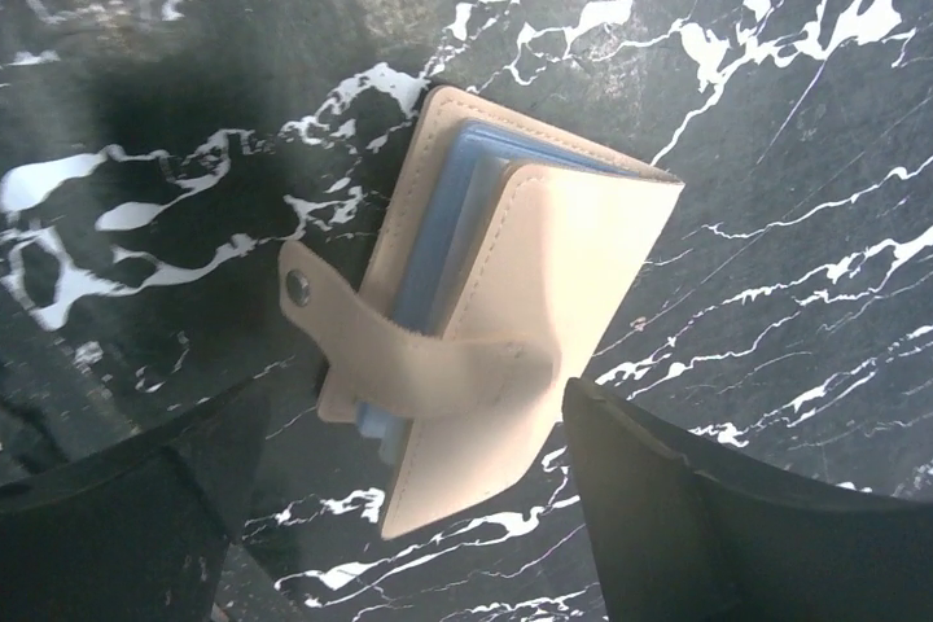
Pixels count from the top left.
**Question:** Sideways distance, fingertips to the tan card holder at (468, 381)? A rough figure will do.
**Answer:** 0.02 m to the right.

